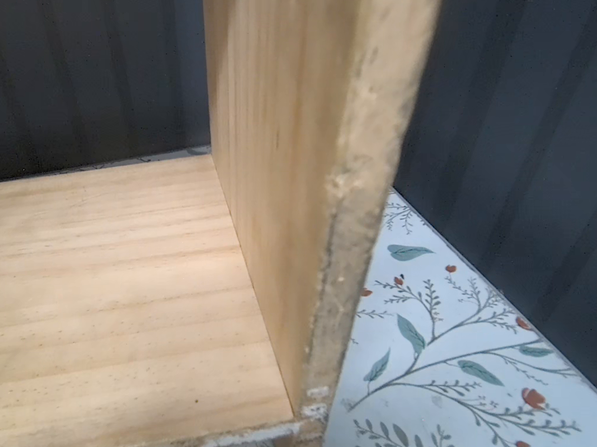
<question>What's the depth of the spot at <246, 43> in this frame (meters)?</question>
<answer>Estimated at 0.145 meters.</answer>
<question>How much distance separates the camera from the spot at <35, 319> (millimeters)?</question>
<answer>164 millimeters.</answer>
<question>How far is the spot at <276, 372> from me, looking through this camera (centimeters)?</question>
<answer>Depth: 15.9 centimeters.</answer>
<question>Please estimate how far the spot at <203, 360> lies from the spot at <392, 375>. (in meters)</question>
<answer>It's about 0.127 meters.</answer>
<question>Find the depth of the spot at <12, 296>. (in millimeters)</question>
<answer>Approximately 172 millimeters.</answer>
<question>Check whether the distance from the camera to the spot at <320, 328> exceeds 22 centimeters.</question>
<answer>nope</answer>
